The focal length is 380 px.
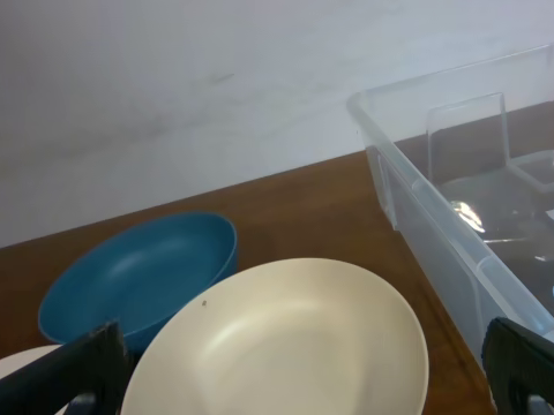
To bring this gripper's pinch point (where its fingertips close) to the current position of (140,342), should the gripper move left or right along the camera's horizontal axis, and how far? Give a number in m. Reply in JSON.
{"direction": "left", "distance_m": 0.123}

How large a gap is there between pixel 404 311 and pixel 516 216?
0.206 meters

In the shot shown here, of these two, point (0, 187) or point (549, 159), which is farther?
point (0, 187)

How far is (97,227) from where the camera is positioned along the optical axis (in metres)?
0.629

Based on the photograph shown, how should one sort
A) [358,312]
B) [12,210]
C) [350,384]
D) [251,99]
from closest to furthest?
[350,384] < [358,312] < [251,99] < [12,210]

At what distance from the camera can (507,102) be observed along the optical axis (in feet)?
1.369

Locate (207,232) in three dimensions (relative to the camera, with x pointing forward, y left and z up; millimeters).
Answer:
(461, 83, -30)

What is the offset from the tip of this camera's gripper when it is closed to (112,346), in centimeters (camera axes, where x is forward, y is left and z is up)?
(-0.2, 4.7, 0.1)

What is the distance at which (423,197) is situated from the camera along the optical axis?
0.675 feet

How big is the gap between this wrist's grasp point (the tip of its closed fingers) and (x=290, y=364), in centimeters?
22.0

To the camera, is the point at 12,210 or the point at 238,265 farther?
the point at 12,210

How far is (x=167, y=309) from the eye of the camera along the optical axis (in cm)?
40.4

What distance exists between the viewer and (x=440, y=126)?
428 millimetres

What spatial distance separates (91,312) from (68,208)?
0.894 feet

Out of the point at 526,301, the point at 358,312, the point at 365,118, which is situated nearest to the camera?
the point at 526,301

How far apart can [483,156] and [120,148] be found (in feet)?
1.690

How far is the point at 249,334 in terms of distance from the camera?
32.6cm

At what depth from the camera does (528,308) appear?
13.0 cm

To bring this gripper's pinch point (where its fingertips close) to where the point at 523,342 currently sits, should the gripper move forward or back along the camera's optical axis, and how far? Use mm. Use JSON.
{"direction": "back", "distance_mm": 20}

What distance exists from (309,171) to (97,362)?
532 mm

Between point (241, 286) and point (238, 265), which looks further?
point (238, 265)

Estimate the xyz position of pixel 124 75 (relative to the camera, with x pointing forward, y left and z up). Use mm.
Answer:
(542, 212, 185)

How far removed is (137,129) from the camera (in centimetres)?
57.9

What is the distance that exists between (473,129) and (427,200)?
0.290m

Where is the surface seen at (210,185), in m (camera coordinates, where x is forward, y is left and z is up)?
(0.629, 0.108, 0.037)

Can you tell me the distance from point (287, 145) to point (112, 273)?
31.3cm

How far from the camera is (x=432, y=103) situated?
414 millimetres
